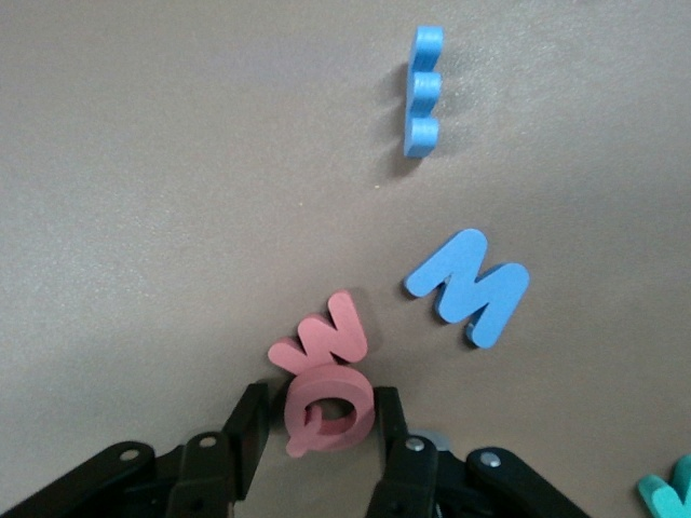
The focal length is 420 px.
Question: distance from point column 213, row 358 to point column 398, row 150? Answer in mm. Return JSON.
Answer: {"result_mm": 102}

Question: Say how far point column 243, row 190 is from point column 552, row 465. Answer in mm. Return JSON.
Answer: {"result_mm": 155}

Question: Quick sanity check: point column 398, row 150 more than 70 millimetres out from the camera? Return JSON.
Answer: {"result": true}

Question: Range to point column 611, row 71? Answer in mm. Return JSON.
Answer: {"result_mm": 147}

Question: depth from camera for point column 213, row 358
Answer in mm. Return JSON.
Answer: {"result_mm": 154}

Question: Point column 621, row 277 is less than 100 millimetres from camera, true? Return JSON.
Answer: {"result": false}

